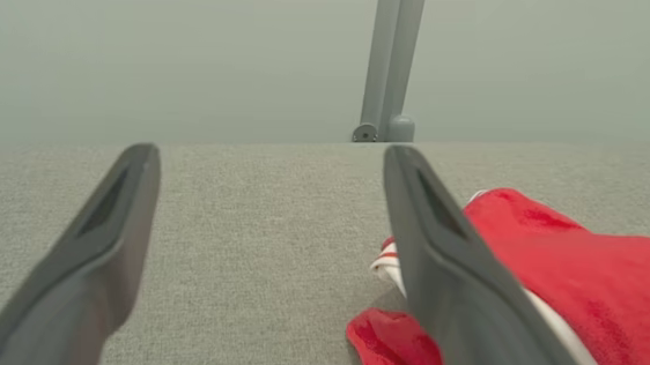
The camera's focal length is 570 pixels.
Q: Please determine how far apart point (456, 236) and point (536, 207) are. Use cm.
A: 30.0 centimetres.
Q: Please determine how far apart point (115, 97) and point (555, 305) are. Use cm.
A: 62.1 centimetres.
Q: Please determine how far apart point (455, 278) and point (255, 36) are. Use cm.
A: 68.0 centimetres.
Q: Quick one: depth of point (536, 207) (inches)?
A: 14.5 inches.
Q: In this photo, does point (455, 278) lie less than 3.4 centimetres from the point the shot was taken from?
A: No.
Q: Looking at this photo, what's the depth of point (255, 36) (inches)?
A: 28.4 inches.
